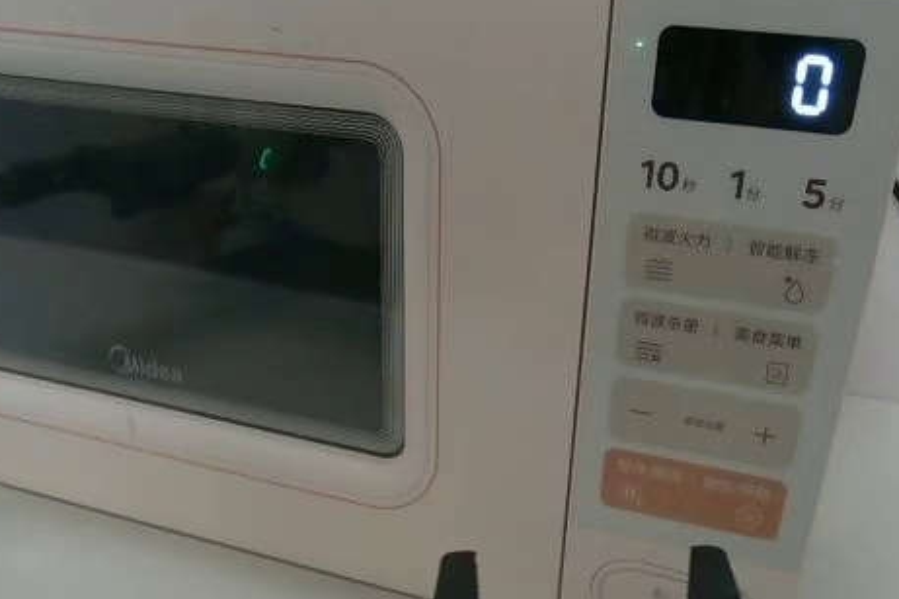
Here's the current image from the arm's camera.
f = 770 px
| the orange key at pixel <699, 500> span (millimeters) | 59 |
| lens-to-button at pixel <669, 588> distance (millimeters) | 267 |
| the orange key at pixel <699, 500> camera depth (millimeters) | 251 |
